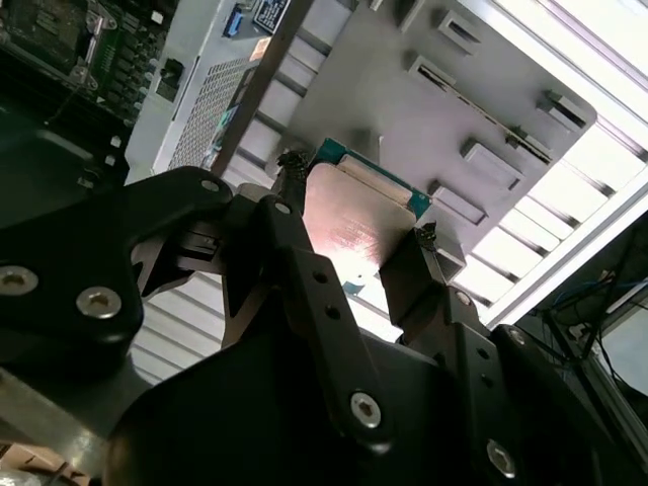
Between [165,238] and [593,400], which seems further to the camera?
[593,400]

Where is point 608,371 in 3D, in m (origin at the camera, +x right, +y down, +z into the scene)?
(0.842, 0.383, 1.170)

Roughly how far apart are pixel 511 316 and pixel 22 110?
0.534 meters

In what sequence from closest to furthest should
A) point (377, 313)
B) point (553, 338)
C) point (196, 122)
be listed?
point (196, 122) → point (377, 313) → point (553, 338)

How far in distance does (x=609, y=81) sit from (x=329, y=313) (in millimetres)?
368

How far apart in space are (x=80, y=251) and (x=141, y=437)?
0.035 m

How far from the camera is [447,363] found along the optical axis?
3.58 inches

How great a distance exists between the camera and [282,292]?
86 millimetres

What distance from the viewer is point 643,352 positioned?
1.311 metres

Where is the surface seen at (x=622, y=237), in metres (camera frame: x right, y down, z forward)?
(0.949, -0.012, 1.257)

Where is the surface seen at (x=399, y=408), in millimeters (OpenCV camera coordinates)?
(14, 30, 73)

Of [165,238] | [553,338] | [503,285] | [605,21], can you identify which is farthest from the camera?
[553,338]

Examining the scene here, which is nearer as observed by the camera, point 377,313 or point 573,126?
point 573,126

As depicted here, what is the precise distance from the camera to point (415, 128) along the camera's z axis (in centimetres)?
35.3

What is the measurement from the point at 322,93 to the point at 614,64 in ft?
0.775

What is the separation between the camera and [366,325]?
1.553ft

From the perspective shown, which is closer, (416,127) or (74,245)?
(74,245)

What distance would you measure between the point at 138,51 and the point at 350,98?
182mm

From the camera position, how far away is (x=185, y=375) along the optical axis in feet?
0.207

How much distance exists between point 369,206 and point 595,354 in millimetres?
1331

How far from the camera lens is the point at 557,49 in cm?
31.8

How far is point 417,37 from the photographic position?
1.048 ft

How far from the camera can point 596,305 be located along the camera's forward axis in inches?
50.36
